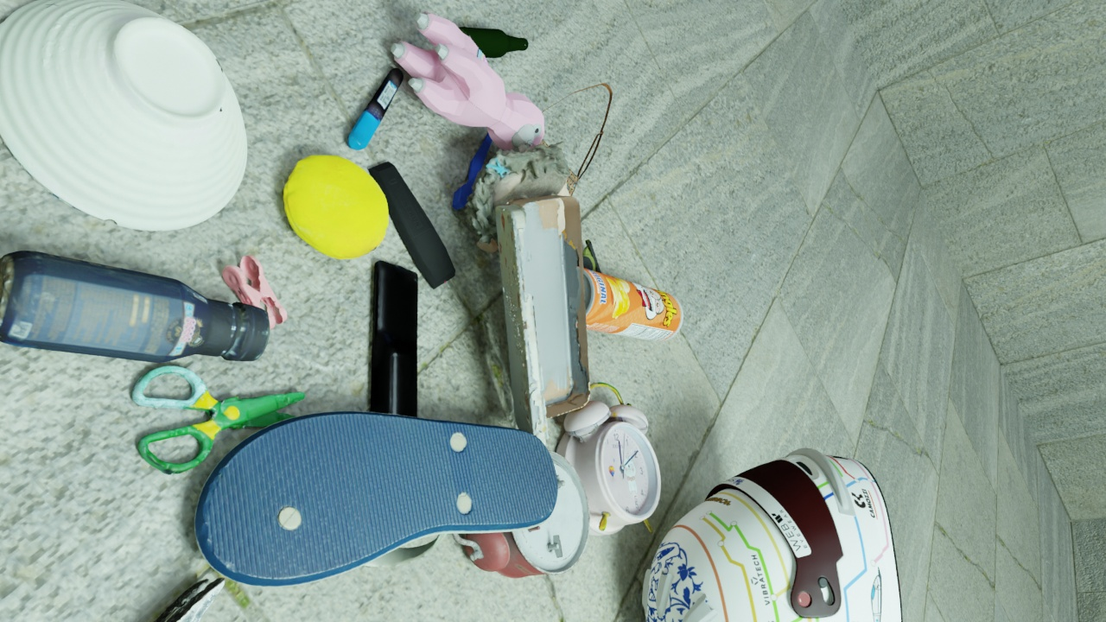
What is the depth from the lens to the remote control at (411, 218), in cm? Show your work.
Opposite edges: (378, 163), (444, 283)
True size across the line of sight ~ 12.7 cm
Size in pixels = sqrt((444 - 378)**2 + (283 - 163)**2) = 137 px
Focal length ~ 790 px
Depth = focal length * true size / size in pixels = 790 * 12.7 / 137 = 73.2 cm
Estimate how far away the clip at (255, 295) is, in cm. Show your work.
Opposite edges: (242, 257), (280, 323)
True size across the line of sight ~ 5.8 cm
Size in pixels = sqrt((280 - 242)**2 + (323 - 257)**2) = 76 px
Depth = focal length * true size / size in pixels = 790 * 5.8 / 76 = 60.3 cm
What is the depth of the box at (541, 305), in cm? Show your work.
Opposite edges: (528, 200), (550, 444)
True size across the line of sight ~ 22.7 cm
Size in pixels = sqrt((550 - 528)**2 + (444 - 200)**2) = 245 px
Depth = focal length * true size / size in pixels = 790 * 22.7 / 245 = 73.2 cm
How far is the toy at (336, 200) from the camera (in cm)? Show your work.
Opposite edges: (283, 207), (388, 207)
True size across the line of sight ~ 8.7 cm
Size in pixels = 388 - 283 = 105 px
Depth = focal length * true size / size in pixels = 790 * 8.7 / 105 = 65.5 cm
